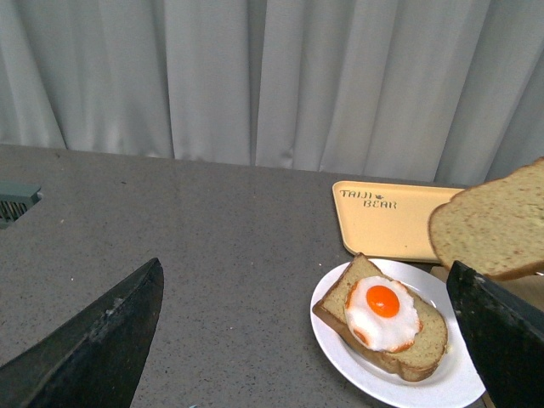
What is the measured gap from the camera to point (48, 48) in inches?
26.35

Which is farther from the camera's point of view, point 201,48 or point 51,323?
point 201,48

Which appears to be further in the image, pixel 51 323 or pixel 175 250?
pixel 175 250

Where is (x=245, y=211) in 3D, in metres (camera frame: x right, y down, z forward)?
(-0.048, 0.004, 0.618)

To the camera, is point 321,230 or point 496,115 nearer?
point 321,230

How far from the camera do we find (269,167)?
0.767m

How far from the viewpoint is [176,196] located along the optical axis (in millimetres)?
644

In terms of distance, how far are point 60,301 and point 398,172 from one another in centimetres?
66.8

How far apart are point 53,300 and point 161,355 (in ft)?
0.561

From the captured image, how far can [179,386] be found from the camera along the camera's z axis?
1.129 feet

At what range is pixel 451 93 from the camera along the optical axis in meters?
0.641

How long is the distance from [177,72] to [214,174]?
214 mm

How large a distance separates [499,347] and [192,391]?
1.088 feet

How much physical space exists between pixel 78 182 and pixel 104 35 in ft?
0.943

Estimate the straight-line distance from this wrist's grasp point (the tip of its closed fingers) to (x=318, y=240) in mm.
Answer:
464

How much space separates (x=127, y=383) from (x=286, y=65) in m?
0.633

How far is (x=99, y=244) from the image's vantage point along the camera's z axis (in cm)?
51.9

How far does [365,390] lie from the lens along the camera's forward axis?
320 millimetres

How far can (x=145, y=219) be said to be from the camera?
58.0 centimetres

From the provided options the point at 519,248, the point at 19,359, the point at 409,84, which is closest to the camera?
the point at 19,359

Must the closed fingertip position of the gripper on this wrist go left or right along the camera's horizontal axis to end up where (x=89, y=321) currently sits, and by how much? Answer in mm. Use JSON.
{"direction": "left", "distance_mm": 48}

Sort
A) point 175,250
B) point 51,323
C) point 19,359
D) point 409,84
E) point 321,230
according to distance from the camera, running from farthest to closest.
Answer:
1. point 409,84
2. point 321,230
3. point 175,250
4. point 51,323
5. point 19,359

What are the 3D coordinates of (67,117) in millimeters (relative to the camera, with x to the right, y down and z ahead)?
(-458, -205, 755)

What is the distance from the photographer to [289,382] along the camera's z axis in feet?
1.166

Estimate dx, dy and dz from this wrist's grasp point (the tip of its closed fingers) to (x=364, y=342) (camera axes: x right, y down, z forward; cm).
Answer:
(8.3, 11.7, 24.0)

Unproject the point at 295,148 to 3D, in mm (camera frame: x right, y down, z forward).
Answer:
(52, -132, 742)

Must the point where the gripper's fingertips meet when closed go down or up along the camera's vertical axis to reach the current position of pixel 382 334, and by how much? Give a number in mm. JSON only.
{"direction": "down", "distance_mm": 111}
